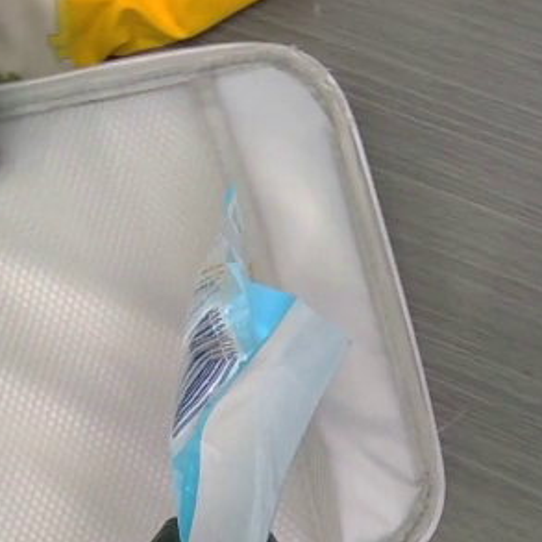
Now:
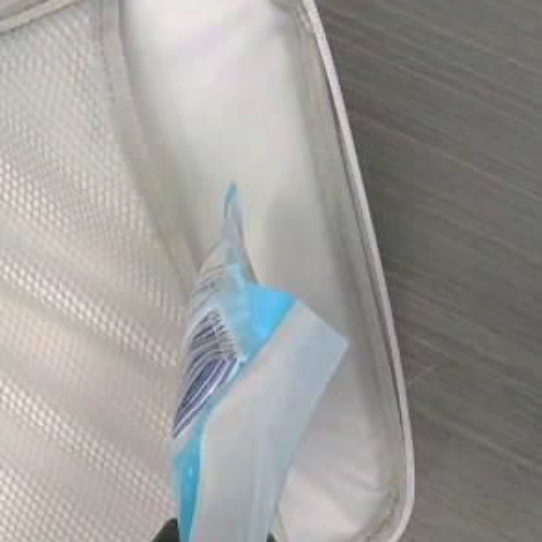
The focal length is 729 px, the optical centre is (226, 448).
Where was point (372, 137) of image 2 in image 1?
[387, 187]
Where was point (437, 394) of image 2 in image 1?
[470, 439]
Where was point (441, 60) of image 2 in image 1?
[450, 110]
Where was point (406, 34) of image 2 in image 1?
[414, 87]
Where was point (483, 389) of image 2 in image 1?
[518, 431]
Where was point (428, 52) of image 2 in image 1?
[437, 103]
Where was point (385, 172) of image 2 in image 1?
[402, 220]
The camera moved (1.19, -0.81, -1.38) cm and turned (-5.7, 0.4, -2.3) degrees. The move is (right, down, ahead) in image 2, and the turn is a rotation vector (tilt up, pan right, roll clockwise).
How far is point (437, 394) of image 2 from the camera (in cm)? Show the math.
Match in image 1: (470, 439)
Lens distortion: small
With the camera's turn undone = (470, 439) rotated by (5.7, -0.4, 2.3) degrees = (467, 376)
Disparity in x = 467 - 437 = 30 px
Pixels from centre = 467 - 226 = 241 px
Depth = (focal length · move right - pixels from centre · move ahead) / disparity = (729 · 1.19 - 241 · (-1.38)) / 30 = (867.51 - (-332.58)) / 30 = 1200.09 / 30 = 40.0 cm
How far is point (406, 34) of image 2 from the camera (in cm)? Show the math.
Match in image 1: (414, 87)
Lens distortion: too large to triangulate
Estimated depth ≈ 39.1 cm
